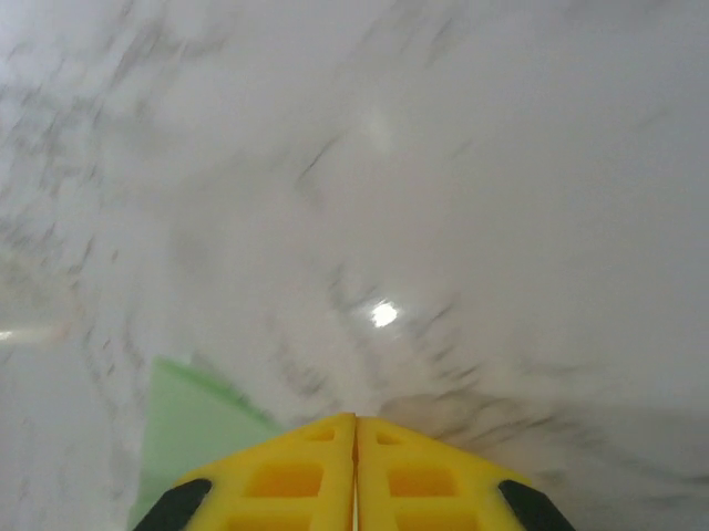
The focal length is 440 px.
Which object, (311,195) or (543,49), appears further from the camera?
(311,195)

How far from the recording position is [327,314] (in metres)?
0.102

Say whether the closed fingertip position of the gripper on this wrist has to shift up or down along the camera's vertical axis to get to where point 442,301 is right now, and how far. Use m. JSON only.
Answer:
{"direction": "up", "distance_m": 0.030}

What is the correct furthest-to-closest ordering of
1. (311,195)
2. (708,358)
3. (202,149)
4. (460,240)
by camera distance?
(202,149), (311,195), (460,240), (708,358)

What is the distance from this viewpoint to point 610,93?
67mm

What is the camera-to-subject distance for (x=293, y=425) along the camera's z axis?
11.0 cm

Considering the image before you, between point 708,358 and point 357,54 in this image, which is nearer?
point 708,358

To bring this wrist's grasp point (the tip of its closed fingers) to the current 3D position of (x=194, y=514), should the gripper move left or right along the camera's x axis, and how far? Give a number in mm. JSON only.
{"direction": "left", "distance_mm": 21}

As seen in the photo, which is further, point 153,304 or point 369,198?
point 153,304

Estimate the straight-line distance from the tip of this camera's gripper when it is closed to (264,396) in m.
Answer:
0.033

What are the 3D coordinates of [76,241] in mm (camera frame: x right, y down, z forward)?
(-117, -12, 183)

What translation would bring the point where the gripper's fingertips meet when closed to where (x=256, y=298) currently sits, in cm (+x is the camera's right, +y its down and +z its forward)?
(-2.7, -2.8, 2.3)

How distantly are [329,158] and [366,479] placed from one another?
0.221ft

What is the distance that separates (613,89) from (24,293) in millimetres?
265

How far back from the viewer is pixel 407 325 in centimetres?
8.9

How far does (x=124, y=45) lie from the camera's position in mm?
154

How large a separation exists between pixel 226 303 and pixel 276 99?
5.7 centimetres

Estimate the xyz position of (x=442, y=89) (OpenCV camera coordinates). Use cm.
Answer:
(1.7, -3.4, 8.3)

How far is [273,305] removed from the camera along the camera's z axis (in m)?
0.113

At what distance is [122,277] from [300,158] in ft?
0.314

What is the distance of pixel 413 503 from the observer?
58 mm

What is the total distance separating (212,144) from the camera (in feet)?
0.412

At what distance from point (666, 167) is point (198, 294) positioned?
0.117 m

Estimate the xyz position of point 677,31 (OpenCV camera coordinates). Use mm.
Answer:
(46, -34, 62)

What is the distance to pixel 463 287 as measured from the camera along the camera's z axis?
82 mm

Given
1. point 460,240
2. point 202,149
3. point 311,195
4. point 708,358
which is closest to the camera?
point 708,358

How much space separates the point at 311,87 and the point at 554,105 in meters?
0.055
